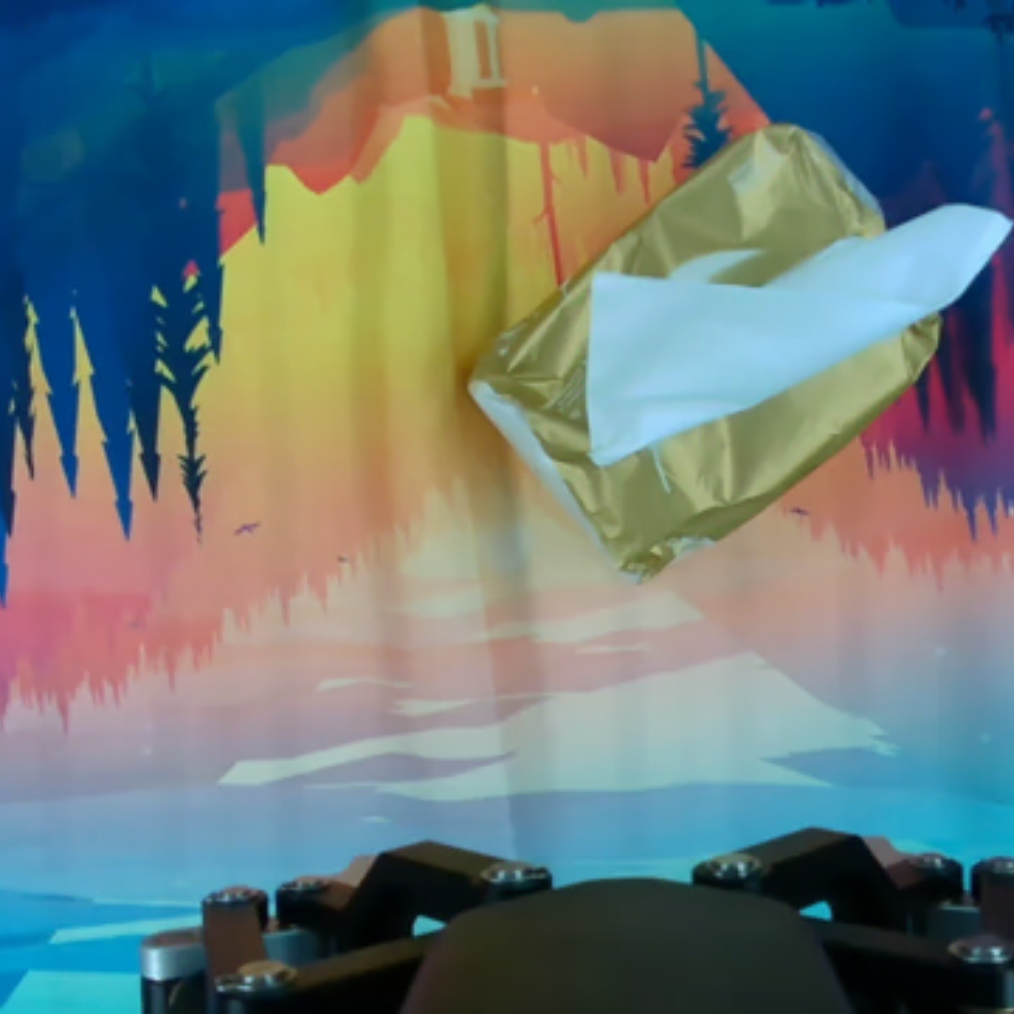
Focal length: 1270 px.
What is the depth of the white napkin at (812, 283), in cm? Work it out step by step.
Physical size ≈ 12.5 cm
Edges: (587, 376), (991, 211)
Apparent size = sqrt((991 - 587)^2 + (376 - 211)^2) = 436 px
Distance from the camera = focal length * physical size / apparent size = 1270 * 12.5 / 436 = 36.4 cm
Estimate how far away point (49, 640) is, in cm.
43.9
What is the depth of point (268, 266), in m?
0.437
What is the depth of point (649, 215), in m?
0.399
